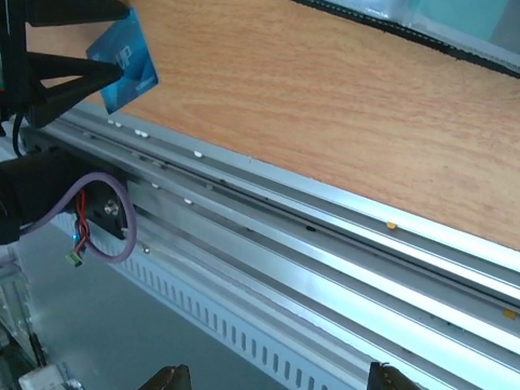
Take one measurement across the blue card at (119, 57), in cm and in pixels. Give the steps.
Physical size: about 5.2 cm
Edges: (109, 28), (134, 98)
Apparent size = sqrt((134 - 109)^2 + (98 - 28)^2) = 74 px
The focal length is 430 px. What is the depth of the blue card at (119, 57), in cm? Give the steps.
Depth = focal length * physical size / apparent size = 430 * 5.2 / 74 = 30.2 cm
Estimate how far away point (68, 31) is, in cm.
35.3
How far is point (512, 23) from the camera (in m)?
0.14
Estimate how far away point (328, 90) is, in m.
0.21
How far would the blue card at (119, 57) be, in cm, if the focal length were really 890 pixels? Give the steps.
Depth = focal length * physical size / apparent size = 890 * 5.2 / 74 = 62.5 cm
